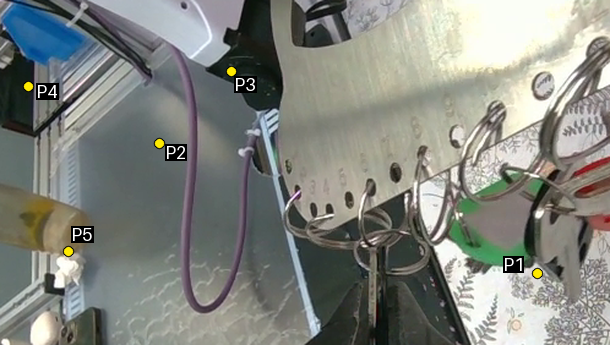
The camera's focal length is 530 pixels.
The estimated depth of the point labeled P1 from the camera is 36.7 cm.
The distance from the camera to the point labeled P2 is 74.7 cm.
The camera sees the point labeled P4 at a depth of 143.5 cm.
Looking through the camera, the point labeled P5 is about 77.6 cm away.
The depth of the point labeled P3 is 46.9 cm.
